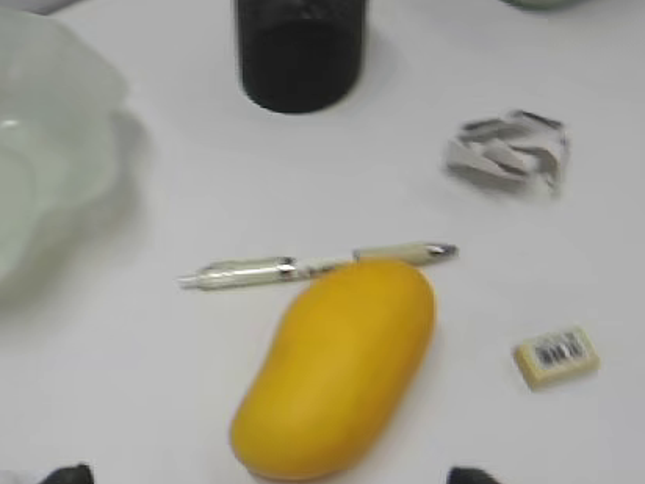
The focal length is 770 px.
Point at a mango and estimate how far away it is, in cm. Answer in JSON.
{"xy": [337, 368], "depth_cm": 32.3}
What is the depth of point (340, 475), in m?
0.353
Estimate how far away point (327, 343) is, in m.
0.330
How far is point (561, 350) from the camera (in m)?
0.367
